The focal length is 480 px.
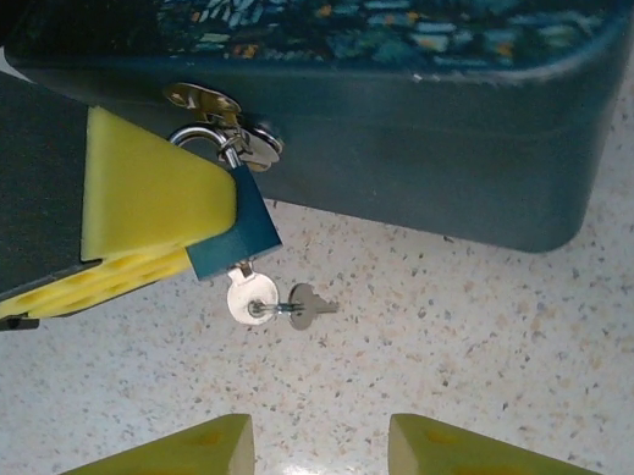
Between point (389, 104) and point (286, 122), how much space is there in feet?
0.104

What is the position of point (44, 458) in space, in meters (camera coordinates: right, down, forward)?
(-0.172, 0.139, 0.291)

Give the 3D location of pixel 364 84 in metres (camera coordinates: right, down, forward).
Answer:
(0.009, -0.028, 0.089)

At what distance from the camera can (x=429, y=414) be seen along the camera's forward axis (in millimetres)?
179

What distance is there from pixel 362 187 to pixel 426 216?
2.1 centimetres

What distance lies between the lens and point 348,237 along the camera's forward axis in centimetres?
20.5

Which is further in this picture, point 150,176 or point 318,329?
point 318,329

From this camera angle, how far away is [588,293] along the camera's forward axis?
0.159 m

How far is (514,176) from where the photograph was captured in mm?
100

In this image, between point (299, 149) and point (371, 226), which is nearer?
point (299, 149)

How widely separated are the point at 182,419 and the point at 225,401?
0.030 m

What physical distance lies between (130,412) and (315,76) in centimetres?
23.3

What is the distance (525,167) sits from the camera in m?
0.096

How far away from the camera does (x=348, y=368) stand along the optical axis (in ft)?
0.649

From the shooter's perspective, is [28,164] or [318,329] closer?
[28,164]

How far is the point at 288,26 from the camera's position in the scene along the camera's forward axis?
0.099 metres

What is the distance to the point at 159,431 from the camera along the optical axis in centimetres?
24.6

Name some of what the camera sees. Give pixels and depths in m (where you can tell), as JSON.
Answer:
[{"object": "key", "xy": [251, 294]}, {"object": "painted box", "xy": [434, 134], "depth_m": 0.096}, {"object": "padlock", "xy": [241, 241], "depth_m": 0.126}]
